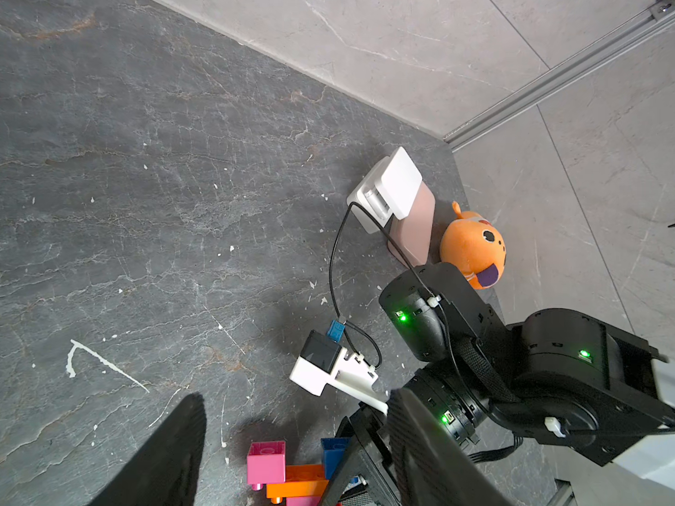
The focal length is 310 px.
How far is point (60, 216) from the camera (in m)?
0.253
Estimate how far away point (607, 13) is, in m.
0.546
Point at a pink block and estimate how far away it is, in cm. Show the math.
Pixel: (266, 458)
Endpoints: (247, 465), (285, 465)
Size in pixels = 285 - 247 = 38 px
Real size: about 2.9 cm
Distance = focal length * real size / size in pixels = 310 * 2.9 / 38 = 23.7 cm
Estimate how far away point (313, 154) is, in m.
0.463
